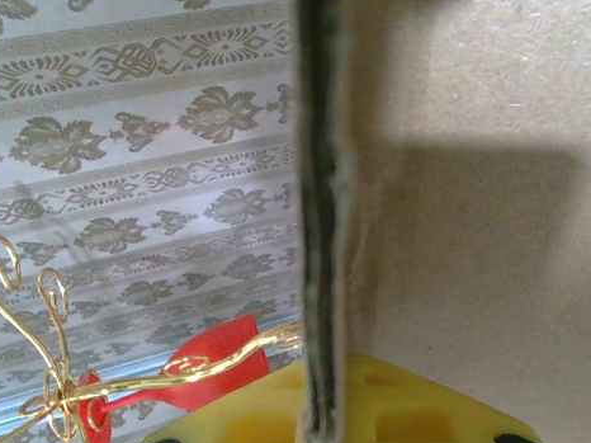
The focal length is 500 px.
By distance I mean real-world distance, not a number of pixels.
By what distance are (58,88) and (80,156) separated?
0.076 metres

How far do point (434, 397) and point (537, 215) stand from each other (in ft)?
0.186

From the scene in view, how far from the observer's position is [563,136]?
9.8cm

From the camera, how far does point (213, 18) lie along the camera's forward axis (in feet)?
1.162

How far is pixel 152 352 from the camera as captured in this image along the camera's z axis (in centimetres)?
80.8

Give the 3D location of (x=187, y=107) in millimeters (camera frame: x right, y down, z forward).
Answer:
(-91, -96, 418)

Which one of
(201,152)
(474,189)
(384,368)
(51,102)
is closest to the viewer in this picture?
(384,368)

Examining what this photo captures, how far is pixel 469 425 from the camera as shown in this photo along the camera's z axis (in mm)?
67

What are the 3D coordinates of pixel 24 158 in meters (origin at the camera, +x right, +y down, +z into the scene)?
(-0.222, -0.053, 0.419)

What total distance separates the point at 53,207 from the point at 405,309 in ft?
1.440

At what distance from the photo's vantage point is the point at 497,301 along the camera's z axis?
123mm

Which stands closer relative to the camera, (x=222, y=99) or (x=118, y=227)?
(x=222, y=99)

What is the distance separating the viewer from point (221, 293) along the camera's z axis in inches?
28.08

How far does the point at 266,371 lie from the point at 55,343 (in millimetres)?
367

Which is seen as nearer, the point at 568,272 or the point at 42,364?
the point at 568,272

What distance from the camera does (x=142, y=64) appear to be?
372mm

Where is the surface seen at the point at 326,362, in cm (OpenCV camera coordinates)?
(0.5, 2.2, 7.8)

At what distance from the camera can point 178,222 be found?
54.9 cm

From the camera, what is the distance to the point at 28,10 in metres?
0.319

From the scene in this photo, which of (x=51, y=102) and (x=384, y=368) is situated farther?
(x=51, y=102)

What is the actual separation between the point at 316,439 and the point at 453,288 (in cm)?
6.6

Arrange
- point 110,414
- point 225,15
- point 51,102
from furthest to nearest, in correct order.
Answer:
point 110,414 → point 51,102 → point 225,15

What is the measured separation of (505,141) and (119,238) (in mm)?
501
